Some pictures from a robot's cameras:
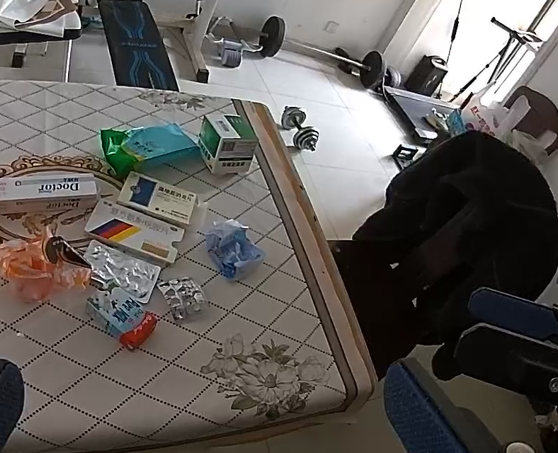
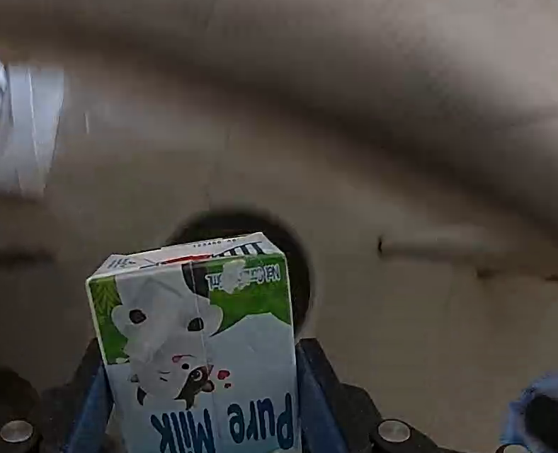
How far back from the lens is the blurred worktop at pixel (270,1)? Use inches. roughly 6.0 in
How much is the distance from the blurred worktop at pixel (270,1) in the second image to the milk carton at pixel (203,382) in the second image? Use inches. roughly 5.3 in
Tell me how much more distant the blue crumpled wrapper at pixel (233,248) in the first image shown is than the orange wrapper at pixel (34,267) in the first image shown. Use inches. roughly 8.2 in
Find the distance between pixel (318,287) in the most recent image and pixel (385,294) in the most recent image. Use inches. roughly 6.3 in
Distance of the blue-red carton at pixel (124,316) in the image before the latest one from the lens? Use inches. roughly 20.8 in
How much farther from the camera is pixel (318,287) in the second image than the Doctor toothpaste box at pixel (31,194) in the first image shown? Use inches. 13.1 in
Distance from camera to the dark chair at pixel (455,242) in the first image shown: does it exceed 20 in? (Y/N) Y
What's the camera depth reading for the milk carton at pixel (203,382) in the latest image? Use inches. roughly 4.1 in
